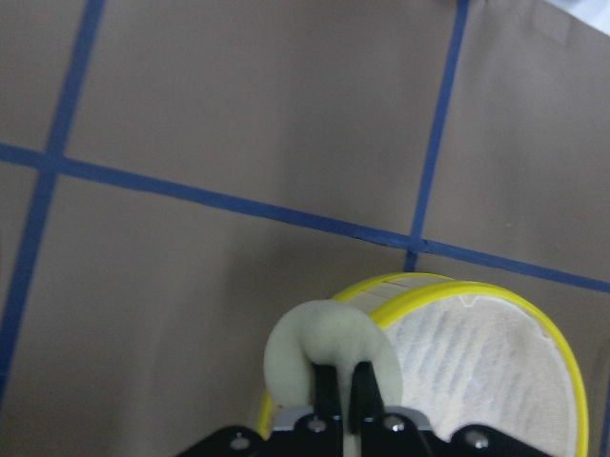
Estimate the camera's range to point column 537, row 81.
about 37.8 cm
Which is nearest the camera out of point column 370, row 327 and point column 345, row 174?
point column 370, row 327
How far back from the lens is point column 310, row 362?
about 16.0 cm
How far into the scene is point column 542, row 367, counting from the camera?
about 30.8 cm
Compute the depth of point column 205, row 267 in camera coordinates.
about 27.5 cm
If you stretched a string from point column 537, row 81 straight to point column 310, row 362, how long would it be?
about 34.1 cm
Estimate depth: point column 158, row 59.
about 26.8 cm
